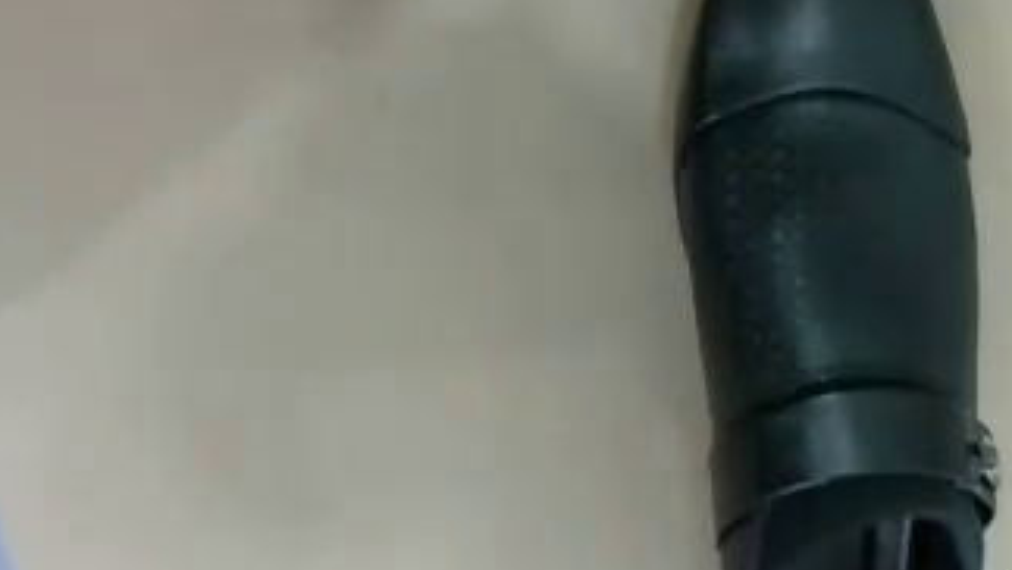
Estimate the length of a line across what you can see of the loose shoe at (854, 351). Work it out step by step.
Physical size ≈ 7.9 cm
Opposite edges: (702, 364), (977, 341)
Size in the image = √((977 - 702)² + (364 - 341)²) = 276 px
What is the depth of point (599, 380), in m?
0.35
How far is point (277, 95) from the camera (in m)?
0.31
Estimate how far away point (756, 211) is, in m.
0.29
